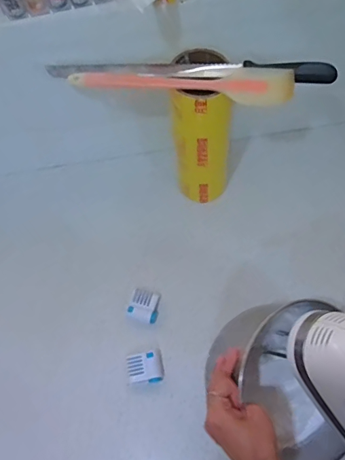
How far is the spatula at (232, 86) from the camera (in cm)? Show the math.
Edges: (69, 83), (295, 83)
Real size ≈ 28.6 cm
Size in pixels = 295 − 69 = 226 px
Focal length ≈ 430 px
Distance from the camera = focal length × real size / size in pixels = 430 × 28.6 / 226 = 54.4 cm
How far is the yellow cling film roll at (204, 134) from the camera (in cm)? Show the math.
Edges: (200, 48), (200, 202)
Real size ≈ 24.3 cm
Size in pixels = 202 − 48 = 154 px
Distance from the camera = focal length × real size / size in pixels = 430 × 24.3 / 154 = 67.9 cm
